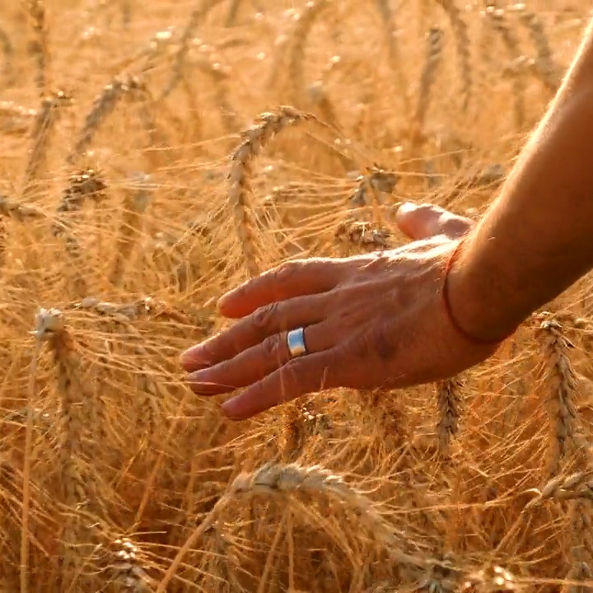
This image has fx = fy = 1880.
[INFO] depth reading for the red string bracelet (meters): 1.19
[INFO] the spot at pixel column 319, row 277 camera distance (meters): 1.29
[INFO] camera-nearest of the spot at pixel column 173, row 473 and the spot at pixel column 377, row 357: spot at pixel column 377, row 357
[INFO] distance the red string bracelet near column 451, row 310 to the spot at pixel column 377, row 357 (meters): 0.06
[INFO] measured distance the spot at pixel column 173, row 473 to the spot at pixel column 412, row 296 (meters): 0.32
